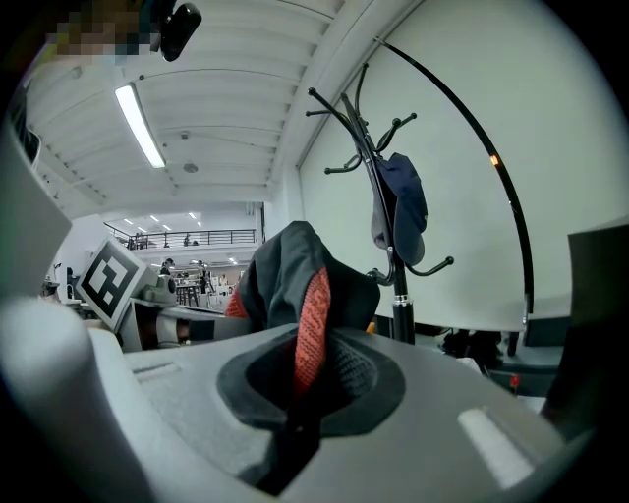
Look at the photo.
Operator: Does the camera see the coat rack seen at (378, 188) from a shorter distance than pixel (411, 220)? Answer yes or no.
Robot: no
Operator: At what distance from the camera does pixel (182, 195) appear? (in cm) Number only.
Robot: 214.6
Operator: Guess how far pixel (350, 168) is from the lens. (in cm) Number only.
Robot: 39.9
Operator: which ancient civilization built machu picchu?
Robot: the inca built machu picchu in the 15th century.
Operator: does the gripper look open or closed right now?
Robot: it's hard to tell from this view, since the fingers can't be made out clearly.
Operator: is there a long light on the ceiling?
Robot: yes, there is
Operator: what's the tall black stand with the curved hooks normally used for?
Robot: it's used for hanging up things like coats and hats.
